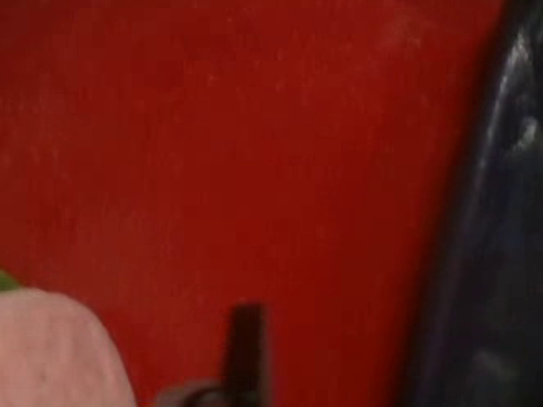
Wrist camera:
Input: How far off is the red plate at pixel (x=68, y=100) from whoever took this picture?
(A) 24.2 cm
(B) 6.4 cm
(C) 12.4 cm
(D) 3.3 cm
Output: A
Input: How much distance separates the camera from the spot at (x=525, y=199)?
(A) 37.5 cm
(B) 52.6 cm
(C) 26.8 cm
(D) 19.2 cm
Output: D
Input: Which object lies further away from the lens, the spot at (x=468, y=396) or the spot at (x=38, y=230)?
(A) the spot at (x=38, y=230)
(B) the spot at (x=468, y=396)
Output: A
